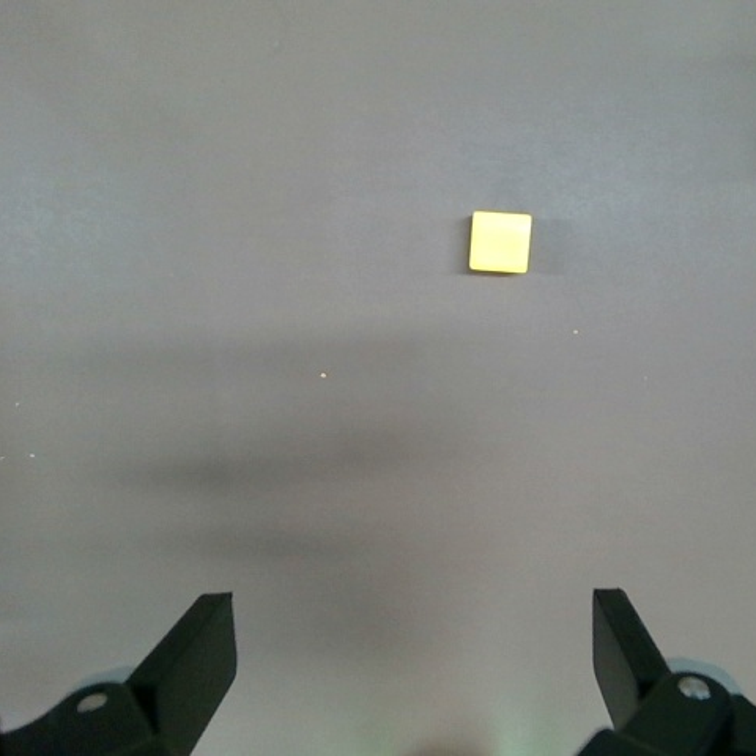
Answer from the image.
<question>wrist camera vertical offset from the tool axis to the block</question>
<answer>13.6 cm up</answer>
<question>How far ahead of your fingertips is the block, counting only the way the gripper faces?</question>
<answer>37.8 cm</answer>
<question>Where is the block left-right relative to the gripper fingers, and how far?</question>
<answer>5.4 cm right</answer>
